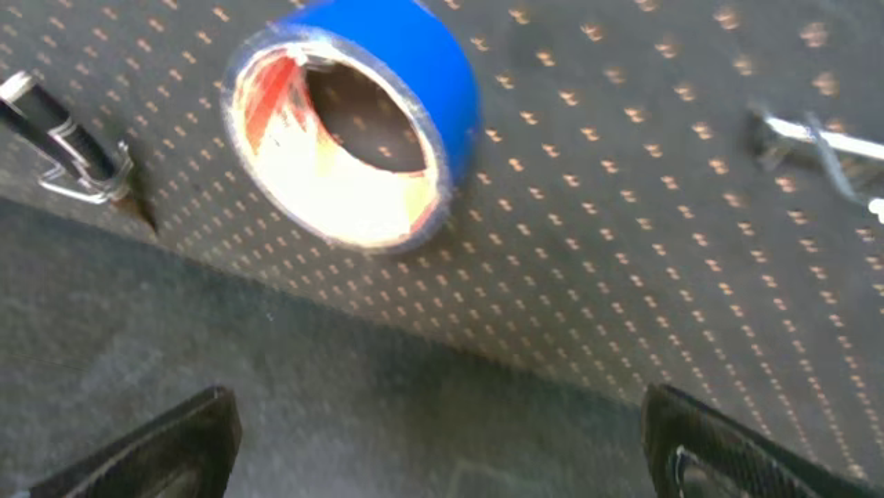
Are my finger tips less than 0.08 meters off from the pegboard located at [637, 263]? Answer yes or no.
Answer: No.
With respect to the gripper, is the tape roll located at [369, 206] located on the left or on the right?
Answer: Left.
Robot, how far forward along the approach axis is the tape roll located at [369, 206] from your fingertips?
Answer: About 0.157 meters.
